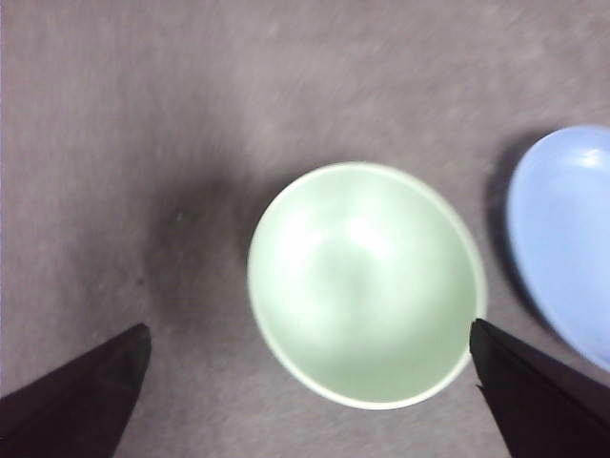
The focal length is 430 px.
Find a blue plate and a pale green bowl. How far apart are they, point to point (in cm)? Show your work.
Blue plate: at (558, 217), depth ≈ 34.5 cm
Pale green bowl: at (367, 277), depth ≈ 29.8 cm
Offset in the image plane ≈ 16.3 cm
Depth offset = 34.5 - 29.8 = 4.7 cm
Straight-line distance = √(offset in the image plane² + depth offset²) = √(16.3² + 4.7²) = 17.0 cm
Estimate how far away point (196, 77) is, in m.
0.32
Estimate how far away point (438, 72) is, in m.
0.37
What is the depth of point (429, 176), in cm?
33.6
